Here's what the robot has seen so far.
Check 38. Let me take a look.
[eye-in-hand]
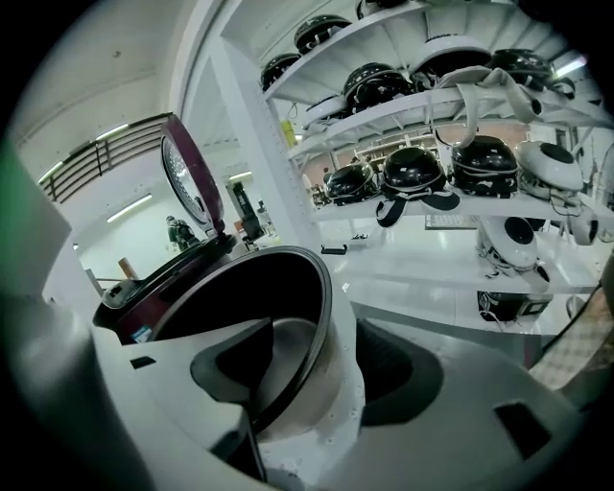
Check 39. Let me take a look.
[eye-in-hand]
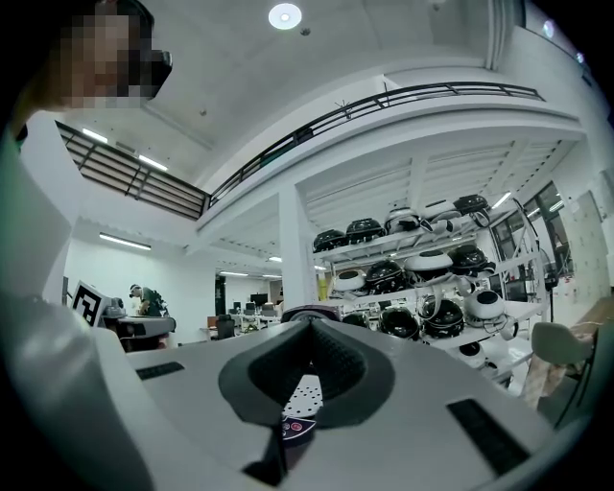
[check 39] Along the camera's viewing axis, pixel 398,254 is 1496 millimeters out.
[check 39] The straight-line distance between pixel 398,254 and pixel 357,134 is 1372 millimeters.
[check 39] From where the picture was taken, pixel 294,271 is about 1238 millimeters away.
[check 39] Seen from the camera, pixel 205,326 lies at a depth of 3255 millimeters.
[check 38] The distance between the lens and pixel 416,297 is 619 millimeters.
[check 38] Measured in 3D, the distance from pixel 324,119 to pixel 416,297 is 1004 millimeters.
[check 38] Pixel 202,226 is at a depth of 358 millimeters.
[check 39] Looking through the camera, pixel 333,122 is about 1814 millimeters away.
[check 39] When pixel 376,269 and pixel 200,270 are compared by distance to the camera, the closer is pixel 376,269.
